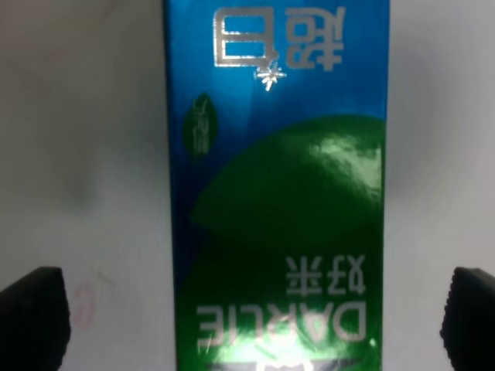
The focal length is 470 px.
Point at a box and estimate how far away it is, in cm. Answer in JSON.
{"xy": [278, 193], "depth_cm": 11.5}
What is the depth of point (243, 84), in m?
0.110
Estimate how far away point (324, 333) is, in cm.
12.1
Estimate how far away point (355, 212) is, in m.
0.117
